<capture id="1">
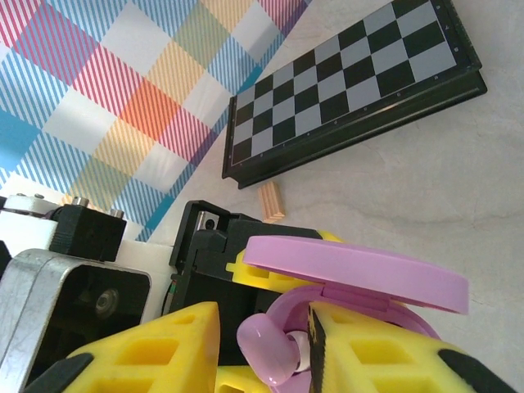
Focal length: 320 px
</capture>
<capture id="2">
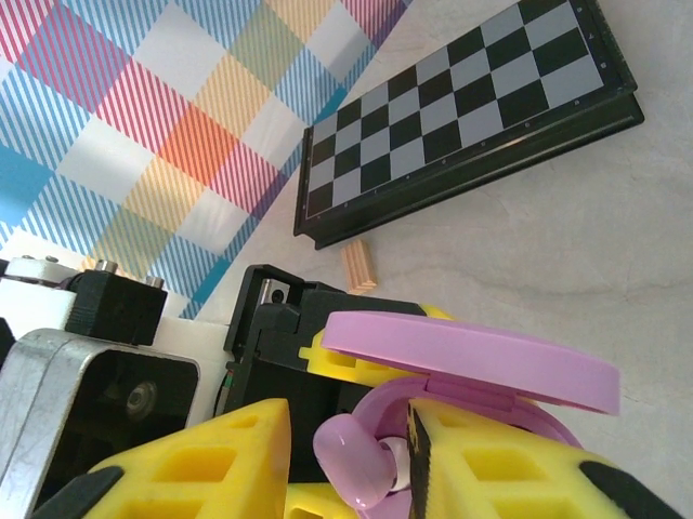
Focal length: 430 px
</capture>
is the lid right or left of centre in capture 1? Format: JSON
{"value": "right"}
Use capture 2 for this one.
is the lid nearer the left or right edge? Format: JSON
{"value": "right"}
